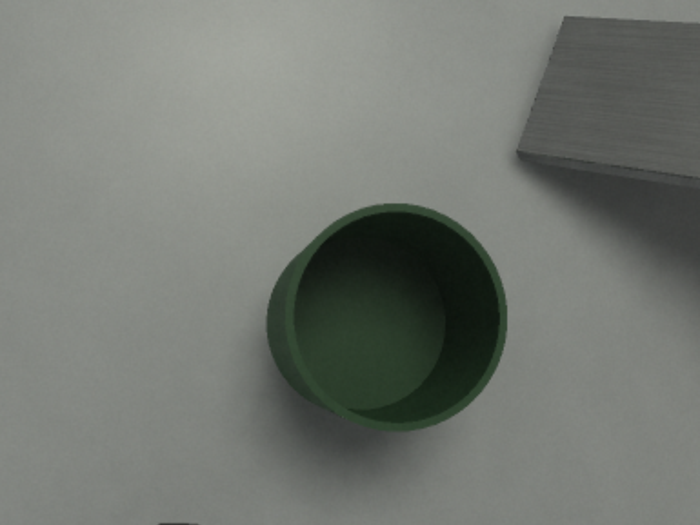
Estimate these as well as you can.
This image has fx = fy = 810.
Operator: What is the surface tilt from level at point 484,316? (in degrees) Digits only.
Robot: 90
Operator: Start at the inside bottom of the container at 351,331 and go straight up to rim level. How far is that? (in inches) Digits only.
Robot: 1.8
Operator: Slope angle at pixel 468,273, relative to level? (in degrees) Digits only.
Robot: 90
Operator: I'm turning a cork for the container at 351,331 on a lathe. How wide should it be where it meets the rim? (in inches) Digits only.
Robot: 2.1
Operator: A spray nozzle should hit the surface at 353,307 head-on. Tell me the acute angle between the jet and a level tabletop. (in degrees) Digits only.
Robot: 90
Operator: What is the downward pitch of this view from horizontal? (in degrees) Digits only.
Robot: 77
